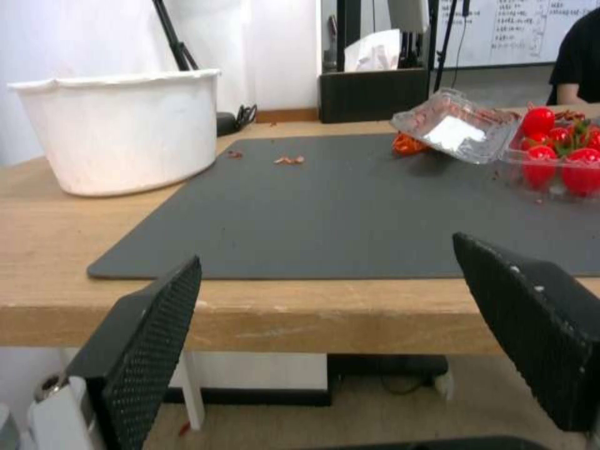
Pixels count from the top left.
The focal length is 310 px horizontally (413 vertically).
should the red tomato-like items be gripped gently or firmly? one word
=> Gently
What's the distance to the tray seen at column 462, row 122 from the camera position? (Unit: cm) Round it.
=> 39 cm
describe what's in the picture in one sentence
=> A gripper faces a wooden table with a dark grey mat, a white tub on the left, and clear plastic containers with red tomato-like items on the right.
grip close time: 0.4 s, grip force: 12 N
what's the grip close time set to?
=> The grip close time is 0.4 s.
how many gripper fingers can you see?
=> There are two gripper fingers in view.
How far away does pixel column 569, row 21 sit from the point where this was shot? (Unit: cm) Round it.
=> 216 cm
